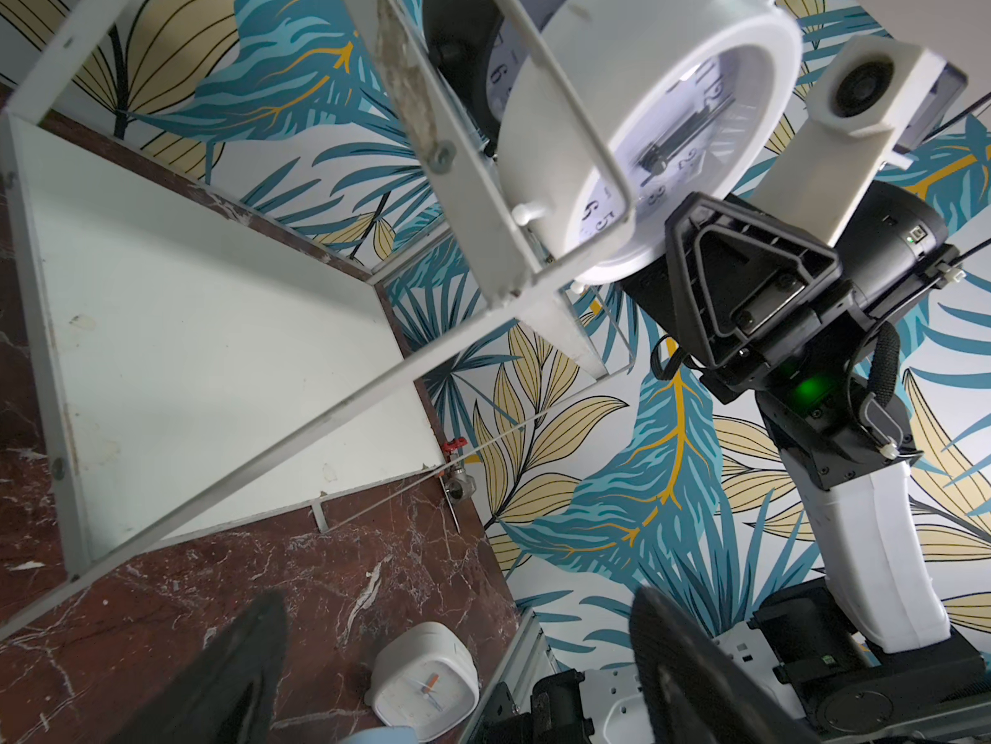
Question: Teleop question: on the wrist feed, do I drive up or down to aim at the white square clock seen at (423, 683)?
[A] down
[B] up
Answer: A

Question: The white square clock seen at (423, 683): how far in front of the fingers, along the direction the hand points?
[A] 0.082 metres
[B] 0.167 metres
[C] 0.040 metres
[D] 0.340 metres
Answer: B

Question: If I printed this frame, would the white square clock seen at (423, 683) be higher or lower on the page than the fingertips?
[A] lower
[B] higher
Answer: A

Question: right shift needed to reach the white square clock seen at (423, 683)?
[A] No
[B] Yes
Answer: A

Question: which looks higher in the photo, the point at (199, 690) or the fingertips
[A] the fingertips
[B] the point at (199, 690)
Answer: A

